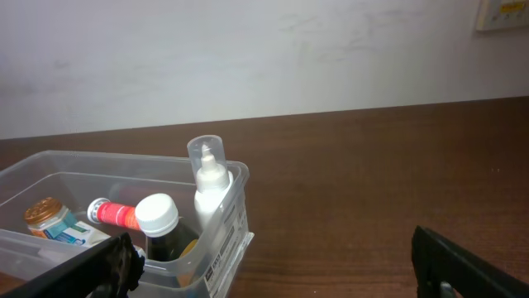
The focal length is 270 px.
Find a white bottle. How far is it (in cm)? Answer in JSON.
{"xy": [213, 177], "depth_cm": 22.6}
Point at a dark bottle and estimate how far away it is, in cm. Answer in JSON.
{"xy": [171, 238], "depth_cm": 20.7}
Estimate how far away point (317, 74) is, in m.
0.571
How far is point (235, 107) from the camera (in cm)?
62.7
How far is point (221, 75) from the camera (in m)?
0.593
